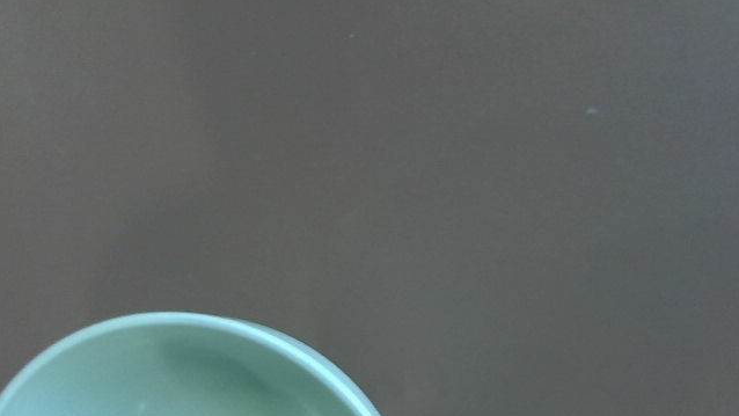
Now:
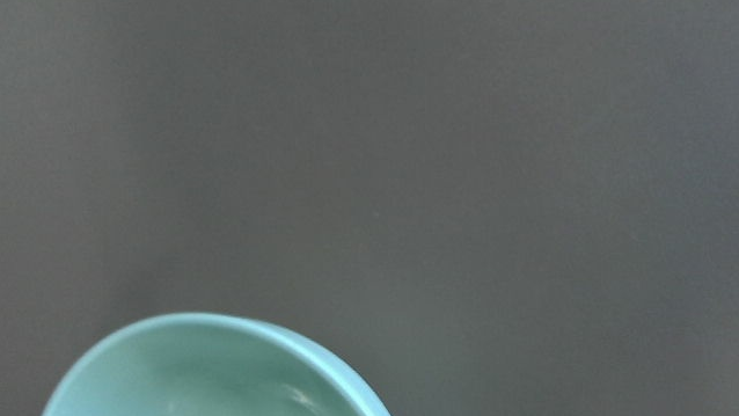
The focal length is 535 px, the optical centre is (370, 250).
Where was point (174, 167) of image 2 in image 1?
[30, 223]
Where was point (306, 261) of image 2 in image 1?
[131, 310]
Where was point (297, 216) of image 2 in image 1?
[124, 272]
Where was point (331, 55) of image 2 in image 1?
[152, 141]
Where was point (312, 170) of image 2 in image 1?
[136, 236]
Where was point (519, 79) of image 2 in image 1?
[292, 177]
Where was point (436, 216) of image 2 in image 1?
[229, 282]
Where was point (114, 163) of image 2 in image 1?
out of view
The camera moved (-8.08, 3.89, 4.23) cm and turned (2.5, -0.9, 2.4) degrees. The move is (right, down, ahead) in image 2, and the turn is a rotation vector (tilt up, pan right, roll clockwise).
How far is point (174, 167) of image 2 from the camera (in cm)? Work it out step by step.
Same point in image 1: (30, 223)
Lens distortion: small
Without the rotation = (30, 223) rotated by (-2.5, 0.9, -2.4) degrees = (42, 260)
Disparity in x = 42 - 174 = -132 px
Pixels from centre = 42 - 370 = -328 px
Depth = (focal length * move right - pixels from centre * move ahead) / disparity = (535 * (-8.08) - (-328) * 4.23) / (-132) = (-4322.8 - (-1387.44)) / (-132) = -2935.36 / (-132) = 22.2 cm
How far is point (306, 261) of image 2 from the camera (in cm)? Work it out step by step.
Same point in image 1: (131, 310)
Lens distortion: small
Without the rotation = (131, 310) rotated by (-2.5, 0.9, -2.4) degrees = (143, 343)
Disparity in x = 143 - 306 = -163 px
Pixels from centre = 143 - 370 = -227 px
Depth = (focal length * move right - pixels from centre * move ahead) / disparity = (535 * (-8.08) - (-227) * 4.23) / (-163) = (-4322.8 - (-960.21)) / (-163) = -3362.59 / (-163) = 20.6 cm
